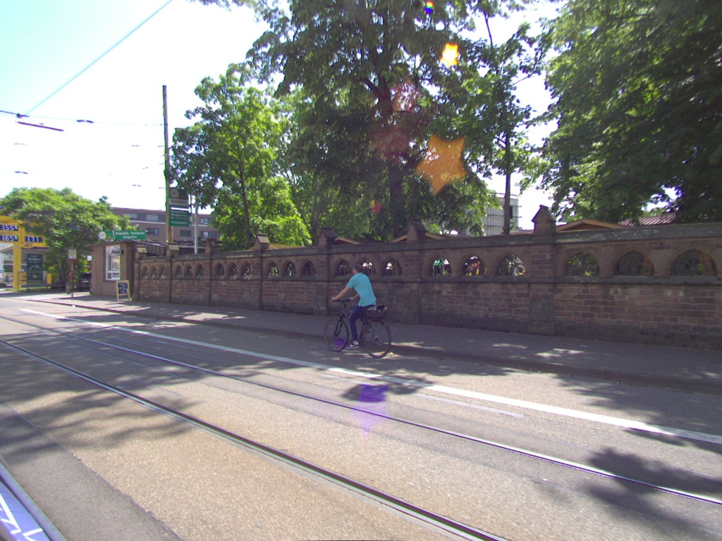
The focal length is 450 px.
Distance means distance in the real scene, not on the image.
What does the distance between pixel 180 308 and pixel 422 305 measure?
12.1 meters

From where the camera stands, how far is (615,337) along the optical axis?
9162 millimetres

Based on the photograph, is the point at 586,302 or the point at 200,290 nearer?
the point at 586,302

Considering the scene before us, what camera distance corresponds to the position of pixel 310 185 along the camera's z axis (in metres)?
33.4

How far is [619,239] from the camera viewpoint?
918 cm

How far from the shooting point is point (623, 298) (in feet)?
30.0

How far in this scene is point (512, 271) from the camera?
10801 mm

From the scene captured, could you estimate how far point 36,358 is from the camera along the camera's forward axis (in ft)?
26.3

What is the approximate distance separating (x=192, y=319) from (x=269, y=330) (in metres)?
4.41

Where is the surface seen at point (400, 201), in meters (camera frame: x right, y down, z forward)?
(1.47, -2.55, 17.11)

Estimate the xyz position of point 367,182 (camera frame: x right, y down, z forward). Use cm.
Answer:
(25, -326, 1714)

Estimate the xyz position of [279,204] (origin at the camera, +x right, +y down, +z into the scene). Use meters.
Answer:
(-3.97, -3.09, 21.80)

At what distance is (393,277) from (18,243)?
47241mm

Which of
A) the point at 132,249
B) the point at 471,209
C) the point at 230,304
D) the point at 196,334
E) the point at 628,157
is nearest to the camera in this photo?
the point at 196,334

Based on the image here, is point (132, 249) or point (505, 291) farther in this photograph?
point (132, 249)

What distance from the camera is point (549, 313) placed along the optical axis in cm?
994

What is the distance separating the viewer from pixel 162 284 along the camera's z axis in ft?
71.9

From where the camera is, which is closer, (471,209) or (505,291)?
(505,291)

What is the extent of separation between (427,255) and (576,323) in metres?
4.04

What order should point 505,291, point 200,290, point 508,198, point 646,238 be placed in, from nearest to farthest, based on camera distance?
point 646,238
point 505,291
point 508,198
point 200,290

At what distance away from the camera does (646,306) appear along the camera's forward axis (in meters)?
8.86

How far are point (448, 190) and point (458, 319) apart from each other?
7474 millimetres

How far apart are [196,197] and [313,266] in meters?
9.05
